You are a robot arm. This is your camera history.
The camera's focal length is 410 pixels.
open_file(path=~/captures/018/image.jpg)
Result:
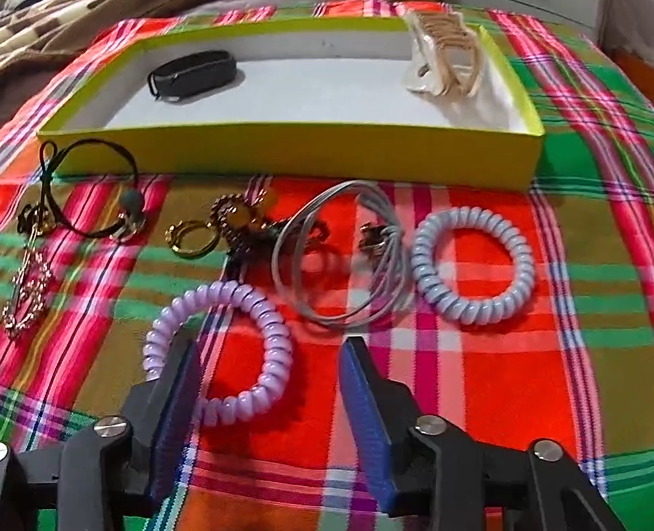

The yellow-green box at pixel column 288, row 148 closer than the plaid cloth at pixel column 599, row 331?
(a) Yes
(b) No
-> b
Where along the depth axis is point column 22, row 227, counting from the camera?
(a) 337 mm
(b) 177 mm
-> b
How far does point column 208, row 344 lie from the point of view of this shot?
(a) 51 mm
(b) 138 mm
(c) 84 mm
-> b
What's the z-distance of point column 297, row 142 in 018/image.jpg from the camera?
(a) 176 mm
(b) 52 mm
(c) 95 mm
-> a
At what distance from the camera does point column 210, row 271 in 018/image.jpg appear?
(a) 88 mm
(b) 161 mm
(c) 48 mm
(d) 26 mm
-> b
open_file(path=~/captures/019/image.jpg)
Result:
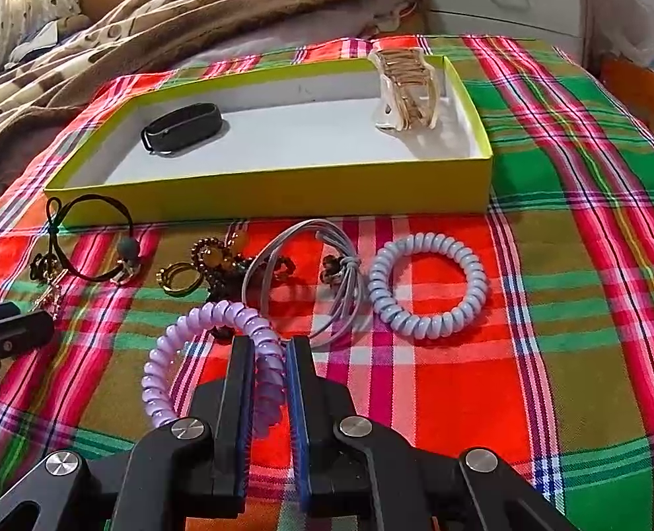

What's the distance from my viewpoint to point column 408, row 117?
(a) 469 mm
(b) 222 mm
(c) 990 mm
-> b
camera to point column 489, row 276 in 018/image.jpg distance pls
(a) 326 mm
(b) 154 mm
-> b
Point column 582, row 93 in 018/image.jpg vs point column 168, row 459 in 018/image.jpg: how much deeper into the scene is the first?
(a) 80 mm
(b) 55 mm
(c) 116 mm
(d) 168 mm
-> d
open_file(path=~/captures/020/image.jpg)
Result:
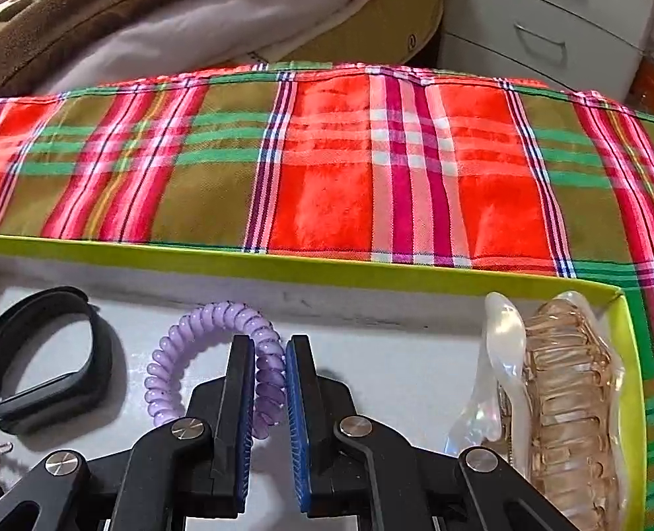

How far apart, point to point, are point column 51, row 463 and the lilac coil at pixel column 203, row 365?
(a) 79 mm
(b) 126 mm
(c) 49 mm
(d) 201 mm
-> a
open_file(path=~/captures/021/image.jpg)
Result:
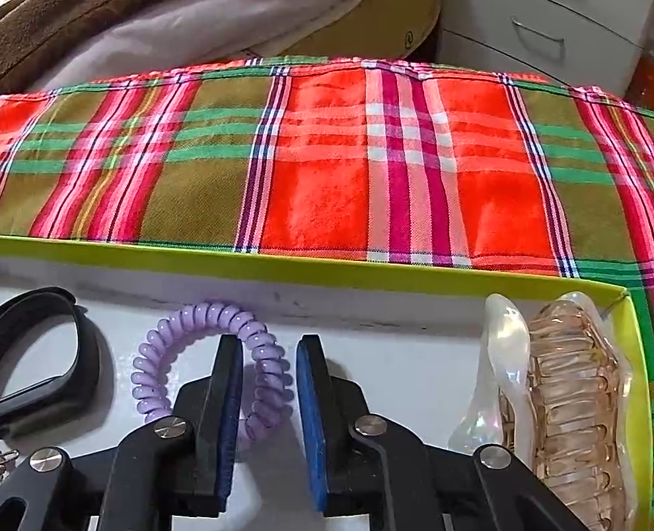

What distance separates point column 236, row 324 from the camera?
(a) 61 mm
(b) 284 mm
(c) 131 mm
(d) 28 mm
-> c
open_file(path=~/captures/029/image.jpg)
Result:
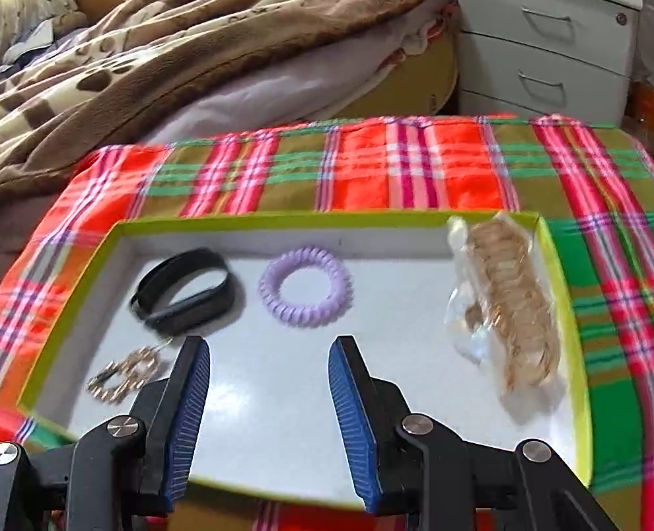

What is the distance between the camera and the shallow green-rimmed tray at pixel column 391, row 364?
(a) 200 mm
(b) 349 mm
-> a
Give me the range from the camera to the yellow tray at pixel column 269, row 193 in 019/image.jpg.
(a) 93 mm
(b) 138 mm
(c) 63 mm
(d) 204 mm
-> d
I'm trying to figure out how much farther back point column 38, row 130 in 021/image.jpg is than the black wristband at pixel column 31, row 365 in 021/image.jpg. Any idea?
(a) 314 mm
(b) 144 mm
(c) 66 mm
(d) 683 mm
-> c
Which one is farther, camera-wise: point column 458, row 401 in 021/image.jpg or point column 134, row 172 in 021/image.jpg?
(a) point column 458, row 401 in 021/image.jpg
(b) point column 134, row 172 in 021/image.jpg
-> b
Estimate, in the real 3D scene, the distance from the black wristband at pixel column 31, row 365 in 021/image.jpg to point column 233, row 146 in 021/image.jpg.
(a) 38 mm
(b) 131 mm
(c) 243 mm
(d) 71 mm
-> b
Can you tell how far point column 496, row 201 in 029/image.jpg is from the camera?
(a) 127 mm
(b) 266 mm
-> b
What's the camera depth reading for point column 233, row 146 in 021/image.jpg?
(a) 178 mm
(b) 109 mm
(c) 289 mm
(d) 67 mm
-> a
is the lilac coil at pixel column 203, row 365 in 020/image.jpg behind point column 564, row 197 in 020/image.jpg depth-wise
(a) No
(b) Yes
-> a
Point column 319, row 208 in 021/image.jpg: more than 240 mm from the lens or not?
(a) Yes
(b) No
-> b
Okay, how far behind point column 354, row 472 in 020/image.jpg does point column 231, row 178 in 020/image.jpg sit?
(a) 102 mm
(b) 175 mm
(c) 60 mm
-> a
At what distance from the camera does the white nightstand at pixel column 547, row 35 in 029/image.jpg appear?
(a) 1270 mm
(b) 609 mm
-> b
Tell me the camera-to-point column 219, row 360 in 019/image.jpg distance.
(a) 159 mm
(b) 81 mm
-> a
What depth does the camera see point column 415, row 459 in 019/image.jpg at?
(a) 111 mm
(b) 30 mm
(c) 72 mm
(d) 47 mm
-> c
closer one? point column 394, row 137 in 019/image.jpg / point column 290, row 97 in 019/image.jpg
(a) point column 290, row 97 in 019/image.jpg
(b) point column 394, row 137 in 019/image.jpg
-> b
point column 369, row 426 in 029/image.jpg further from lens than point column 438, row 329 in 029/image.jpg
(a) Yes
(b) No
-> b
